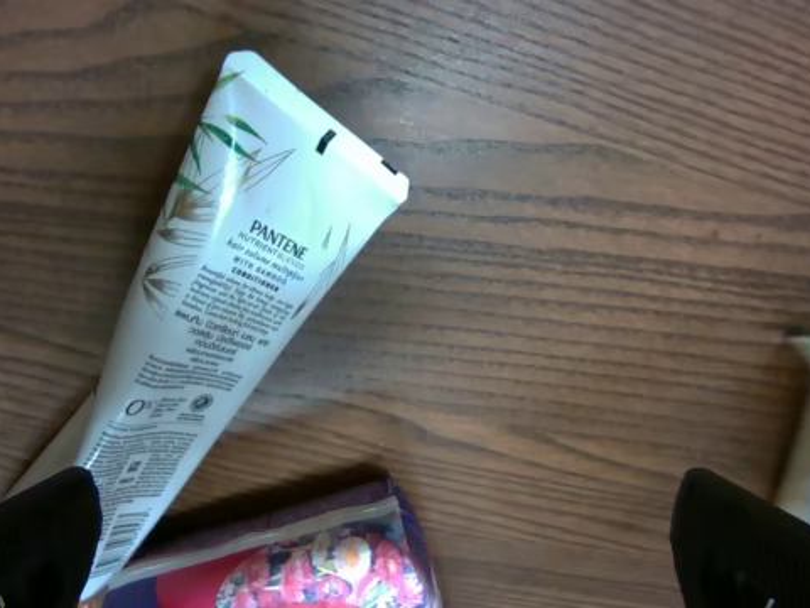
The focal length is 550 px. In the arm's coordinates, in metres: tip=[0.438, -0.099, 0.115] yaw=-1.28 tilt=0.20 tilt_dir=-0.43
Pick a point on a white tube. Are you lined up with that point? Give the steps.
White tube: pixel (284, 195)
Where the gripper would land: (333, 298)
Gap right in the image ≈ -0.017 m
Gap up in the image ≈ 0.043 m
Image right, in the arm's axes = (cos(yaw), sin(yaw)) = (cos(-1.28), sin(-1.28)) = (0.287, -0.958)
Image up, in the arm's axes = (-sin(yaw), cos(yaw)) = (0.958, 0.287)
Move = gap right × image right + gap up × image up = -0.017 × (0.287, -0.958) + 0.043 × (0.958, 0.287) = (0.036, 0.029) m
New position = tip + move = (0.438, -0.099) + (0.036, 0.029) = (0.474, -0.070) m
Length of the move = √(0.036² + 0.029²) = 0.046 m
Lined up (within 0.02 m)? 0.046 ≥ 0.02, so no
